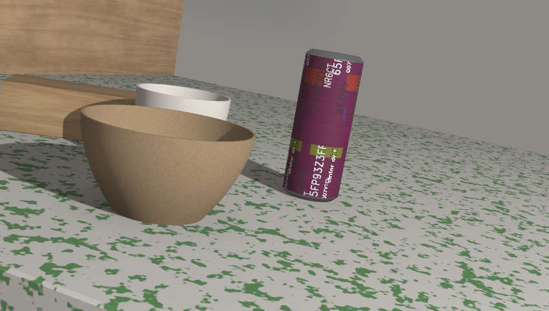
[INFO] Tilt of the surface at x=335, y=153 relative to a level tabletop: 90°
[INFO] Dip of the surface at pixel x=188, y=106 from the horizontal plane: 87°
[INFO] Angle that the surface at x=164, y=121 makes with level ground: 80°
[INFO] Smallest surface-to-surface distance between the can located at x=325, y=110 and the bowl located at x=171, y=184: 8.7 cm
